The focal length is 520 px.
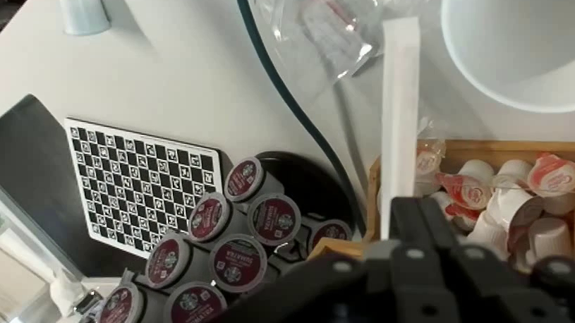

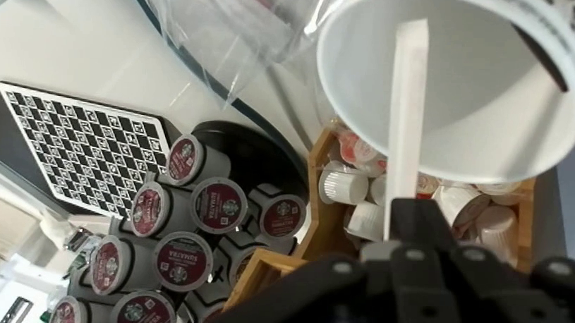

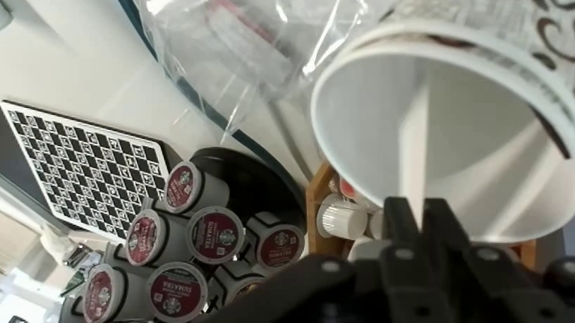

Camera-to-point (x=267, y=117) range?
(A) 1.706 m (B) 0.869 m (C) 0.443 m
C
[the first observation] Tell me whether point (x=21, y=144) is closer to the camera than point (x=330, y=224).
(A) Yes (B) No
B
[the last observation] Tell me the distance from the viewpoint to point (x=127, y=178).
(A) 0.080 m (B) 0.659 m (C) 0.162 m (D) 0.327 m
B
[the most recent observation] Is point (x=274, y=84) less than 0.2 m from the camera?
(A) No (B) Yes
A
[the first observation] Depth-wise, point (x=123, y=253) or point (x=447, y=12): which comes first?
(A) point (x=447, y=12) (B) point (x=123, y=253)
A
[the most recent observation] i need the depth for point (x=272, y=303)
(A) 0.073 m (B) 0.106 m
B
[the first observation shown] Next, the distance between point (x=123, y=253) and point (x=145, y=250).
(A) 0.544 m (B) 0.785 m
A
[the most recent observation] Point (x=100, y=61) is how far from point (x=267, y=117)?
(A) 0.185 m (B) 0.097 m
A
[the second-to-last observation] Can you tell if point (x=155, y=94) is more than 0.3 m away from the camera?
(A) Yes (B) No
A
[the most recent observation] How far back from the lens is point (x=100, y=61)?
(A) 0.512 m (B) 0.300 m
A
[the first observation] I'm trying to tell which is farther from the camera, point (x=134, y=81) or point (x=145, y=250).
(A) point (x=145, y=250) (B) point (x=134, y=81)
A
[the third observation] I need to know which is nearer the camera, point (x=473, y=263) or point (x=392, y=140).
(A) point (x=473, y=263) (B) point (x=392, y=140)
A
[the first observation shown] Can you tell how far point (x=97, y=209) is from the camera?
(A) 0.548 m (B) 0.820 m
B
